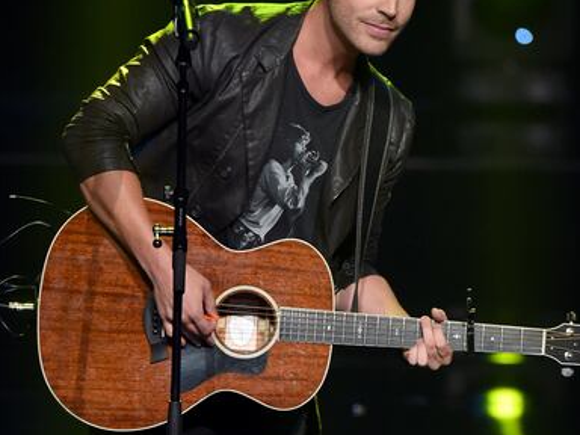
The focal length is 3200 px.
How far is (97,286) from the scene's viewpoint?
278 inches

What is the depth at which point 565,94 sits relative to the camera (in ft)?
75.8

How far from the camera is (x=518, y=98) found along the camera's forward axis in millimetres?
23249

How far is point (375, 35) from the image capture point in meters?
7.26

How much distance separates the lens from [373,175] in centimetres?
764

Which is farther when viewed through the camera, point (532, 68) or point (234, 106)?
point (532, 68)

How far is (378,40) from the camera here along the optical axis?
7.26 metres

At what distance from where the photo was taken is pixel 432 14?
76.0 feet

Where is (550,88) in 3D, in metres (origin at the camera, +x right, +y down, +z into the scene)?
(1.90, -0.94, 23.29)

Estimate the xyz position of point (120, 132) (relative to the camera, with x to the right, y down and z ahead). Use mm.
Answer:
(-378, -190, 7125)

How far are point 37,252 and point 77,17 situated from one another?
23.0 feet

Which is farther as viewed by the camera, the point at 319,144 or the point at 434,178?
the point at 434,178

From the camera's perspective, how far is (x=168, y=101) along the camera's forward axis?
23.6ft

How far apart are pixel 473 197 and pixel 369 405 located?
635 centimetres

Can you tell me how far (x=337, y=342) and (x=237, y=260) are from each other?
0.98ft

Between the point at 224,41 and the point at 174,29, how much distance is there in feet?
1.38

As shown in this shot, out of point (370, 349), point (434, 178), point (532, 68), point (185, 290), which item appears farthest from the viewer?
point (532, 68)

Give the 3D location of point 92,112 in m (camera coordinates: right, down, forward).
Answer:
(-0.44, -0.23, 7.11)

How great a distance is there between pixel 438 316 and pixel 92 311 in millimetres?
859

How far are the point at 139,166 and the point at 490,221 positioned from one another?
1090cm

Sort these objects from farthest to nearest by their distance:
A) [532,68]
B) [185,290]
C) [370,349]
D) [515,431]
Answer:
1. [532,68]
2. [370,349]
3. [515,431]
4. [185,290]

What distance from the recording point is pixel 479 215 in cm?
1837

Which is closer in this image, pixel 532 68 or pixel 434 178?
pixel 434 178
